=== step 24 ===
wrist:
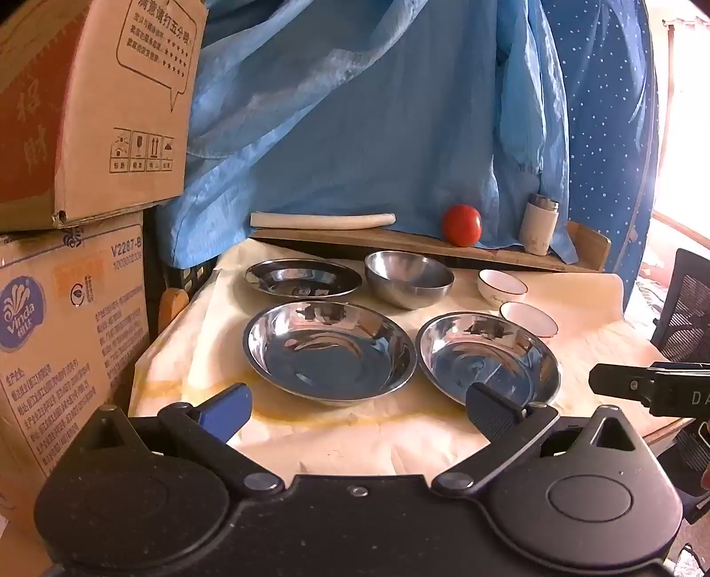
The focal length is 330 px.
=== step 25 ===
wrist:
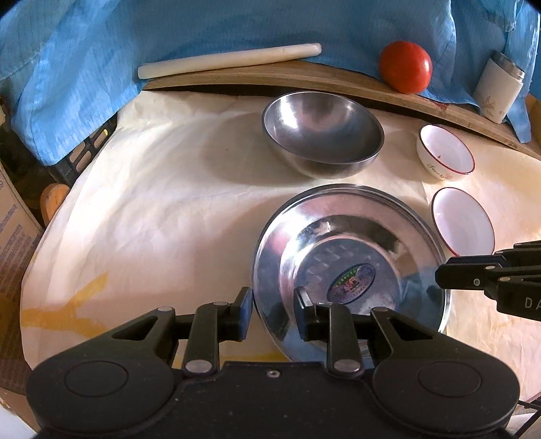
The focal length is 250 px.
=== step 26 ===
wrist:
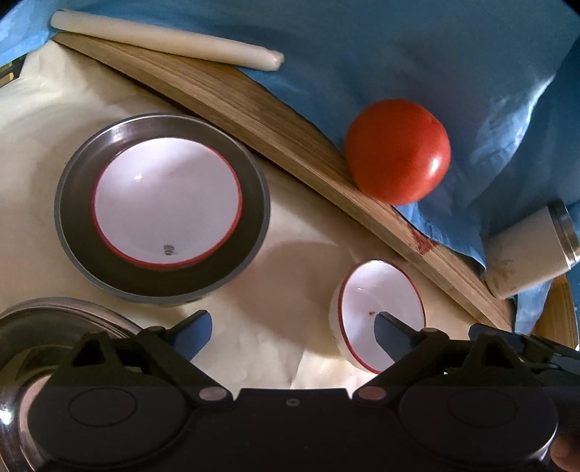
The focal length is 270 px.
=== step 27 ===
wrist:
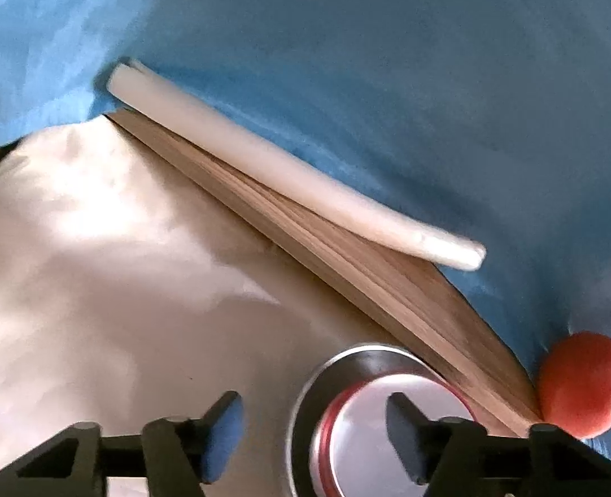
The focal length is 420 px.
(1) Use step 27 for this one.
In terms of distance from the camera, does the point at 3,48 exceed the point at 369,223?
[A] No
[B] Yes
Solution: A
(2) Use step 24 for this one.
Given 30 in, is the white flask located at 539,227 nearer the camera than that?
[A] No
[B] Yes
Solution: B
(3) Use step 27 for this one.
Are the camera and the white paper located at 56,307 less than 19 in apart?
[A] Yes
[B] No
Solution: A
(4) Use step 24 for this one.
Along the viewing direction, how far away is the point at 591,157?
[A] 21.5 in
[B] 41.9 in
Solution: A
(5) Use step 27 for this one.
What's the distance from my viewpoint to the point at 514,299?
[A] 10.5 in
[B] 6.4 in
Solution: A
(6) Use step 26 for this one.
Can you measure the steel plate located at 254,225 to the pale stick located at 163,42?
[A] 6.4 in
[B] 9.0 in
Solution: A
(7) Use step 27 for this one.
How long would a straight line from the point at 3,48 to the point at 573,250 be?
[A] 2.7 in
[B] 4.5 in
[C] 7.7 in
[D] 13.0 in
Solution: D
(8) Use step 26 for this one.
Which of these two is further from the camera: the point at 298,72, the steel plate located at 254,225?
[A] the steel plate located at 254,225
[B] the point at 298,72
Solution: B
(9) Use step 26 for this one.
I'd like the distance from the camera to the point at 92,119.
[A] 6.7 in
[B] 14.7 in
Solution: A
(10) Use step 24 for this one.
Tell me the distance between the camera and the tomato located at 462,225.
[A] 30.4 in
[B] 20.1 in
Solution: B
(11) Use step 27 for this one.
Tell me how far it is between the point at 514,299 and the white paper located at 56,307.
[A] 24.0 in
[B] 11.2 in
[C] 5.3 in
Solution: B
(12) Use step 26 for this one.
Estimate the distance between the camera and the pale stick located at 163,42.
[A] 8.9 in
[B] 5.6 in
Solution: B
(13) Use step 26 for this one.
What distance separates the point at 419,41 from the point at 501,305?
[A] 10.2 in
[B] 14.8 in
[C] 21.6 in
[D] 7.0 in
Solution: A
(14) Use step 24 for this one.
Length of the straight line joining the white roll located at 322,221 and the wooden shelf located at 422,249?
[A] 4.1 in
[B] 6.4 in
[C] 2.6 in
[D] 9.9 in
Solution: B
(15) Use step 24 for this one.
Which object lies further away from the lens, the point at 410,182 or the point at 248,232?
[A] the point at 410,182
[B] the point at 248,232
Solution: A
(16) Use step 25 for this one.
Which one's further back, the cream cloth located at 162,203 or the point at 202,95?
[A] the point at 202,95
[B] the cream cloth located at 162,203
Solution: A
